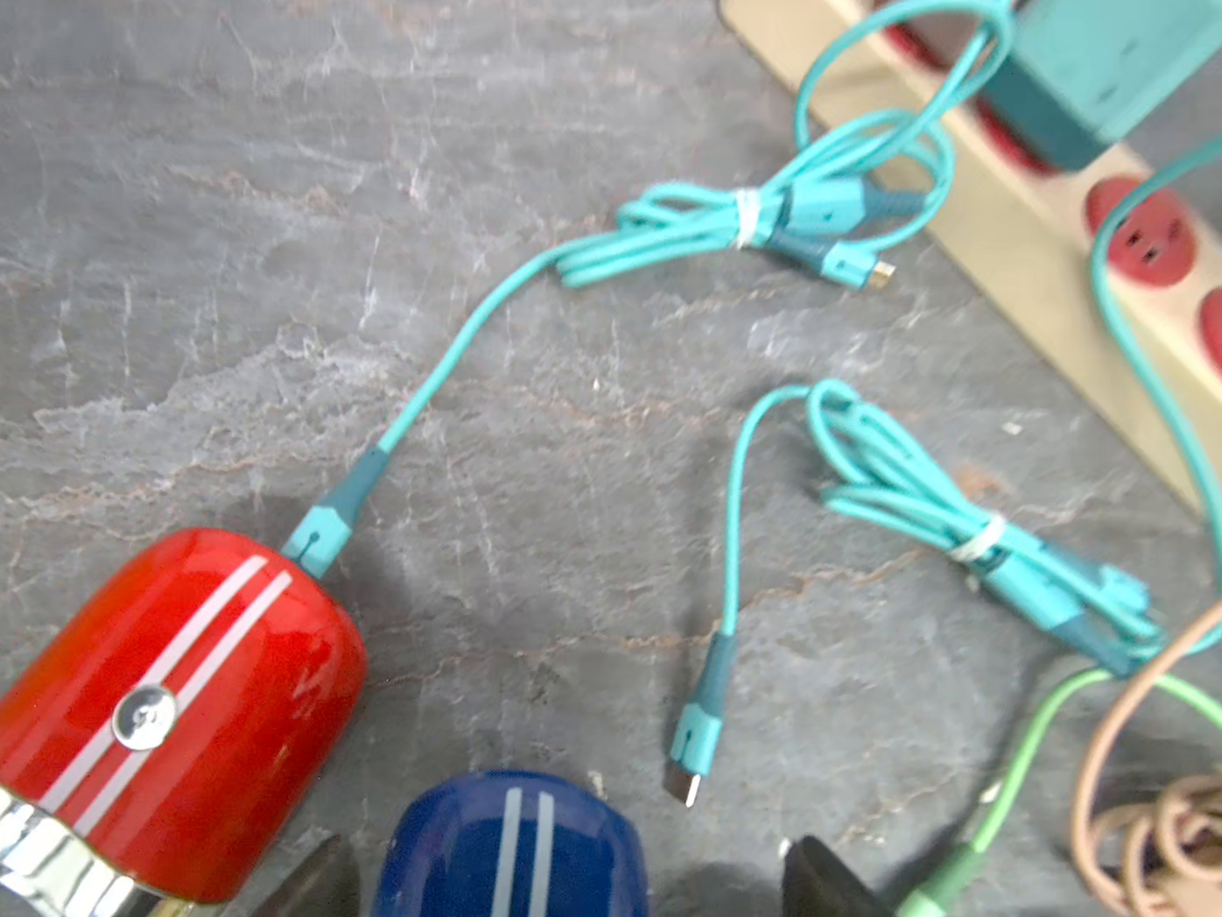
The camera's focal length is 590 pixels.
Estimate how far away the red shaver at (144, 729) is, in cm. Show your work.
Real span ≈ 5.4 cm
Edges: (41, 653), (279, 829)
Span in the image = √((279 - 41)² + (829 - 653)²) = 296 px
Depth = focal length · real span / span in the image = 590 · 5.4 / 296 = 10.8 cm
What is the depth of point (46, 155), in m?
0.166
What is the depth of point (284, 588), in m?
0.120
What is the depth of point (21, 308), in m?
0.154
